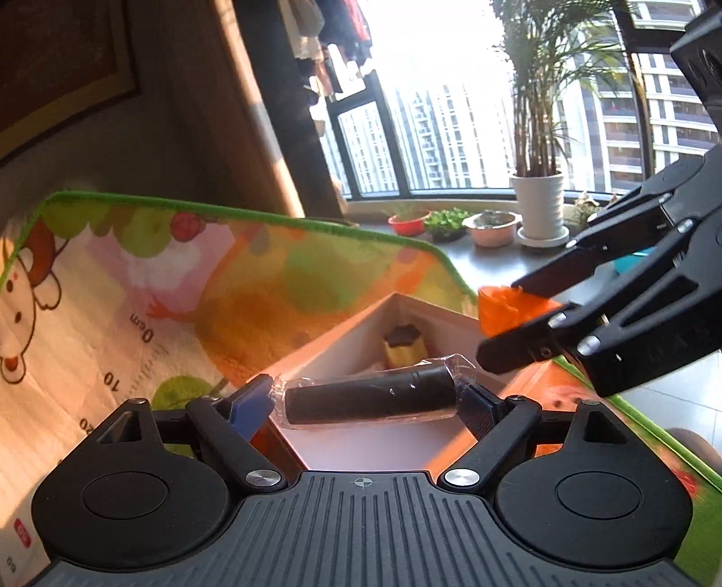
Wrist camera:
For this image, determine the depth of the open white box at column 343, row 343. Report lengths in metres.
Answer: 0.364 metres
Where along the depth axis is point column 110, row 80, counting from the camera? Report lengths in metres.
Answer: 0.742 metres
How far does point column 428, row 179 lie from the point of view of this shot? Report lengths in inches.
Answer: 107.6 inches
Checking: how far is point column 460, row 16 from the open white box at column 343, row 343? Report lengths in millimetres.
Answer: 2487 millimetres
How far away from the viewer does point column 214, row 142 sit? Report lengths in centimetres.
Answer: 79.5 centimetres
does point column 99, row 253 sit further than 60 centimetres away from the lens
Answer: no
